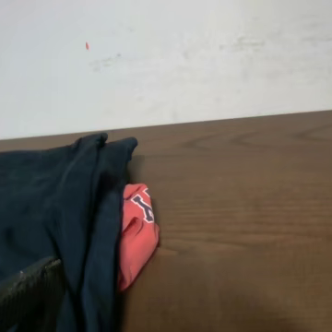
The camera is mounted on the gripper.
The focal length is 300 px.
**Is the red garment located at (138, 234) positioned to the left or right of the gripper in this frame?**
left

